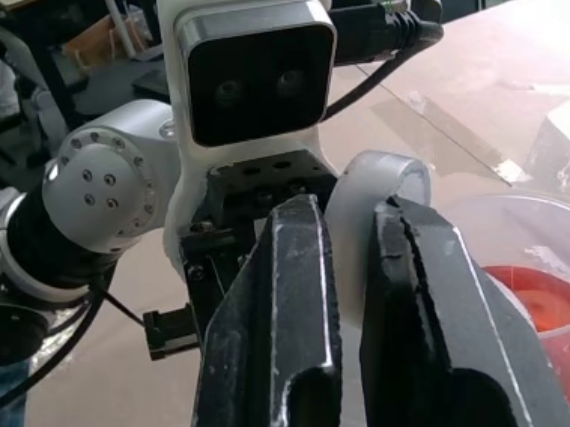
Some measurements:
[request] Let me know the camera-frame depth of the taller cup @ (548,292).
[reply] Maybe 28.2 centimeters.
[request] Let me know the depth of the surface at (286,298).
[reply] Maybe 6.9 centimeters.
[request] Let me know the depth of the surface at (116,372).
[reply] Maybe 39.5 centimeters.
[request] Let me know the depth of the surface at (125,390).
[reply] Maybe 38.1 centimeters.
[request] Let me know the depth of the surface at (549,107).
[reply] Maybe 52.7 centimeters.
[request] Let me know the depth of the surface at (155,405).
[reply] Maybe 36.7 centimeters.
